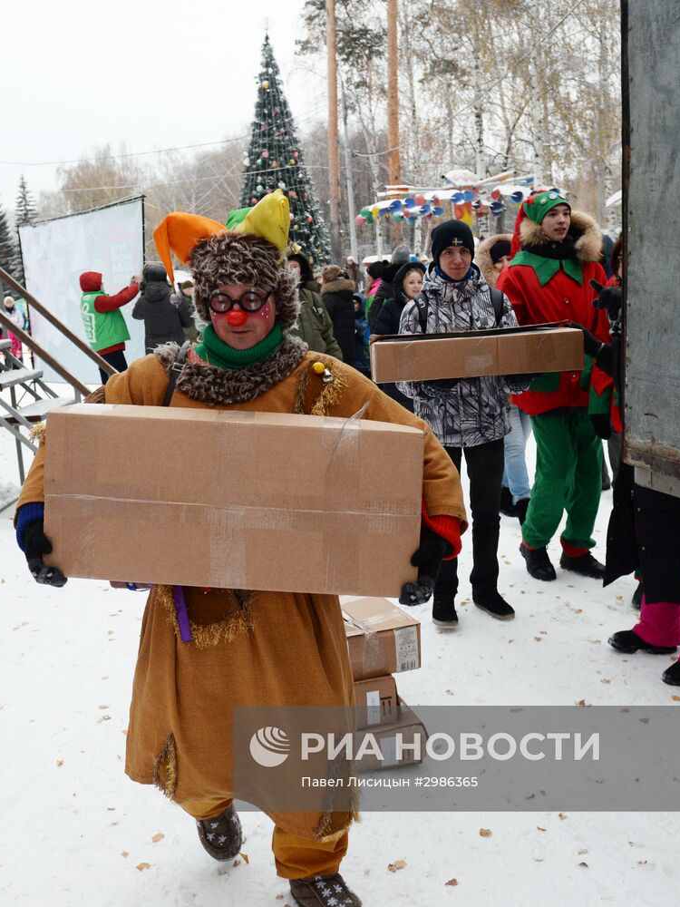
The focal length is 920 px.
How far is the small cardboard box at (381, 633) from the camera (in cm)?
326.4
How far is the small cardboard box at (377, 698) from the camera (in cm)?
324.4
